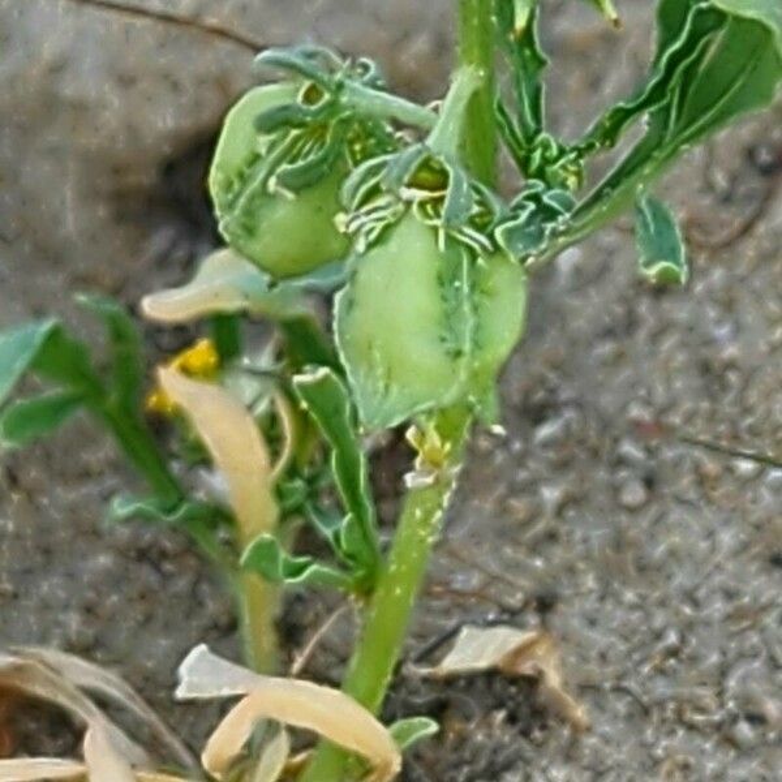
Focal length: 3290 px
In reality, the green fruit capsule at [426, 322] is 1.1cm wide.
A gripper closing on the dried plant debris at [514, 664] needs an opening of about 0.4cm.
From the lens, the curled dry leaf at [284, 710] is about 21.5cm away.
